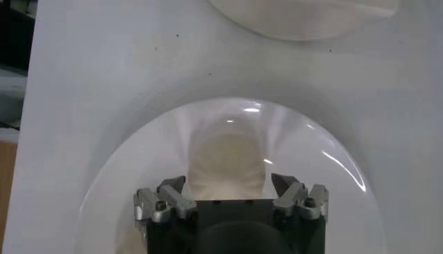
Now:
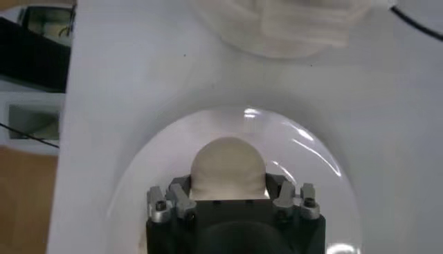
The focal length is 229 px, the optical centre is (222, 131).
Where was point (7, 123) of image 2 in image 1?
out of view
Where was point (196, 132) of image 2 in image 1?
[187, 127]
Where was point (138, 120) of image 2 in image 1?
[119, 110]
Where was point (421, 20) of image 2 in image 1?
out of view
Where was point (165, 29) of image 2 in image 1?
[154, 1]
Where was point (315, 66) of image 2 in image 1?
[334, 51]
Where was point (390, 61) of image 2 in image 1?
[426, 47]
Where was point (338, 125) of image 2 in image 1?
[359, 124]
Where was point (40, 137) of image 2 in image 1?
hidden
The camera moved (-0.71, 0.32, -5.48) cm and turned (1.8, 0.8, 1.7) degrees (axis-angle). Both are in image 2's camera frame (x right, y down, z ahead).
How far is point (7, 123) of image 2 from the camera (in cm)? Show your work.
In image 1: out of view, so can't triangulate
Estimated depth ≈ 78.6 cm
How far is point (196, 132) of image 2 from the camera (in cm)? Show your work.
In image 1: (187, 127)
Lens distortion: small
Corrected for the turn = (187, 127) rotated by (-1.8, -0.8, -1.7) degrees = (184, 135)
Shift in x = 184 - 196 = -12 px
Pixels from centre = 184 - 222 = -38 px
Depth = (focal length · move right - pixels from centre · move ahead) / shift = (229 · (-0.71) - (-38) · (-5.48)) / (-12) = (-162.59 - 208.24) / (-12) = -370.83 / (-12) = 30.9 cm
